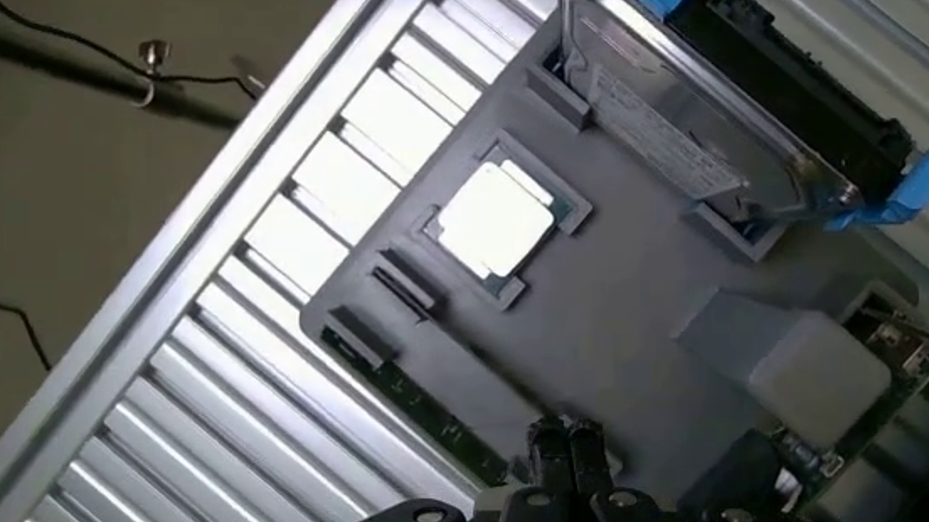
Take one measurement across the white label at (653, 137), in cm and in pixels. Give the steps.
Real size ≈ 6.2 cm
Endpoints: (590, 87), (722, 192)
Apparent size = √((722 - 590)² + (192 - 87)²) = 169 px
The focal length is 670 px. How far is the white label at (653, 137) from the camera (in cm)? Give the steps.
Depth = focal length × real size / apparent size = 670 × 6.2 / 169 = 24.6 cm
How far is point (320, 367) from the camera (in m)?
0.329
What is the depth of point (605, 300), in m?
0.310
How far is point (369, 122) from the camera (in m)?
0.325
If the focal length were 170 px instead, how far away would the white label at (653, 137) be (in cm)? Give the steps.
Depth = focal length × real size / apparent size = 170 × 6.2 / 169 = 6.2 cm
